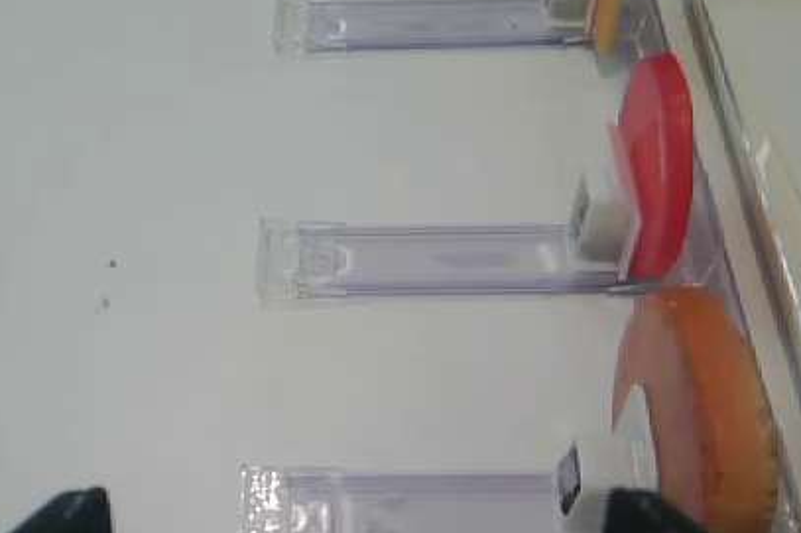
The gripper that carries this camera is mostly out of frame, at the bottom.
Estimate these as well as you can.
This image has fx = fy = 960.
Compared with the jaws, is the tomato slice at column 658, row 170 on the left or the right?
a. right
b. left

a.

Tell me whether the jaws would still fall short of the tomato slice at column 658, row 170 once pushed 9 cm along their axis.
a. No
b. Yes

b.

